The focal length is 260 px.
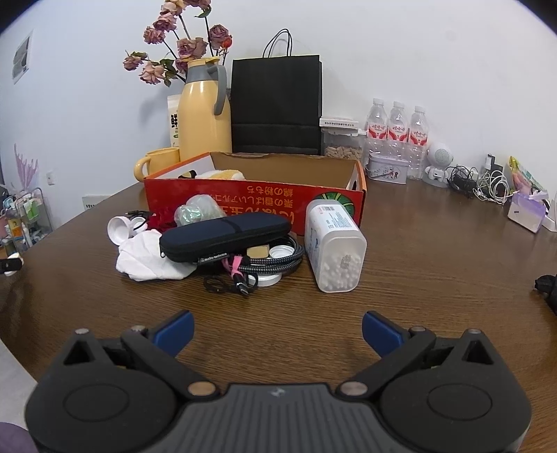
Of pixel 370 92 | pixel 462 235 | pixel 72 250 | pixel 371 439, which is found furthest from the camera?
pixel 370 92

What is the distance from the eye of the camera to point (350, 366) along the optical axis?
6.76 inches

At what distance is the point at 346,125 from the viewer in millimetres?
566

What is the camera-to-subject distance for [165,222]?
325mm

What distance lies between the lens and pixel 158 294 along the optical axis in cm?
23.8

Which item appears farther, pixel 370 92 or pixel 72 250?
pixel 370 92

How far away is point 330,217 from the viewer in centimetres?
24.0

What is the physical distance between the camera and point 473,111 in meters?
0.55

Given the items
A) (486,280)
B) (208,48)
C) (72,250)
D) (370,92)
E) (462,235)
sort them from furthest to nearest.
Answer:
(370,92), (208,48), (462,235), (72,250), (486,280)

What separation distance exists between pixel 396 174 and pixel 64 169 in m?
1.64

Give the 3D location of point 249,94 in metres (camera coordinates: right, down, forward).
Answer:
(-0.082, -0.436, 0.624)

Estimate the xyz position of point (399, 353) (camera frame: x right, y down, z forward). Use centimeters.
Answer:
(3.8, 3.2, 7.1)

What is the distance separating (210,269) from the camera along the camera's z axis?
27.4cm

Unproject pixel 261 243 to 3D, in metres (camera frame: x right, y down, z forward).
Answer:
(-0.019, -0.008, 0.275)

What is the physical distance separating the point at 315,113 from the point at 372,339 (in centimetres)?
62.9

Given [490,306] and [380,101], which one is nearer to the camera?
[490,306]

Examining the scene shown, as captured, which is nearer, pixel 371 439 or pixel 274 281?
pixel 371 439

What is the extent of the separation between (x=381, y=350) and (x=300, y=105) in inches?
25.78

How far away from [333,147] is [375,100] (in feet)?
0.69

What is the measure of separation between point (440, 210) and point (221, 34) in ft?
2.21

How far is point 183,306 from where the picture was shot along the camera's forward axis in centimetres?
22.4

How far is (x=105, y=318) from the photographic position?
0.20m

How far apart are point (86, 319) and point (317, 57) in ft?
2.31
